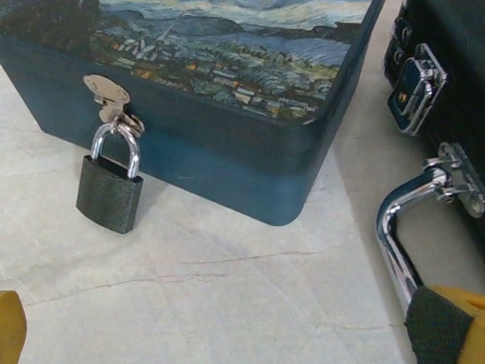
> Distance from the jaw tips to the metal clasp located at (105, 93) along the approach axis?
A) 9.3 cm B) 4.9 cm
A
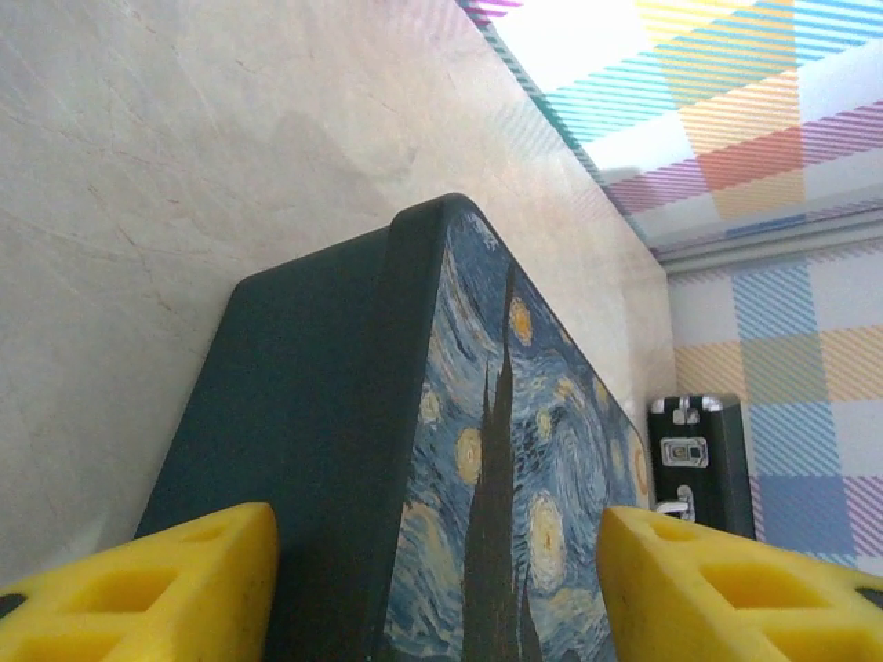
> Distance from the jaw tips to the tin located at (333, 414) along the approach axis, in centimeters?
2.2 cm.
